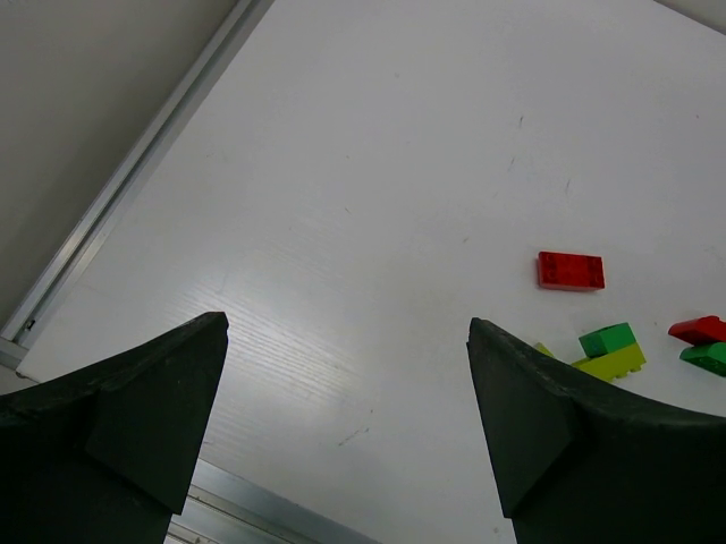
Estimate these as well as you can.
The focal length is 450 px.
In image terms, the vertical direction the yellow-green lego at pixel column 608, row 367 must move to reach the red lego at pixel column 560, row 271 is up.
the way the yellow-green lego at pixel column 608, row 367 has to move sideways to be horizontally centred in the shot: left.
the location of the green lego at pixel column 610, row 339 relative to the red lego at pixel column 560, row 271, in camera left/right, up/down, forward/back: 3.3 cm right, 6.0 cm down and 2.5 cm back
